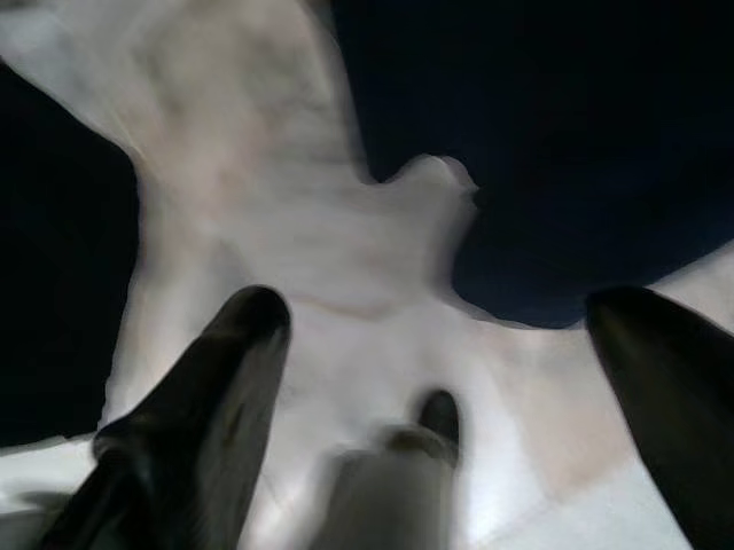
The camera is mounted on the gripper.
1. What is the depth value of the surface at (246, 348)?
2.9 inches
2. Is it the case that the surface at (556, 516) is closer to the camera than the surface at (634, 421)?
no
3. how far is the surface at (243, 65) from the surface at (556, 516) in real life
32.8 inches
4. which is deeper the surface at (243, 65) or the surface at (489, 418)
the surface at (243, 65)
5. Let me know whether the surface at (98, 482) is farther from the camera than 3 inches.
no
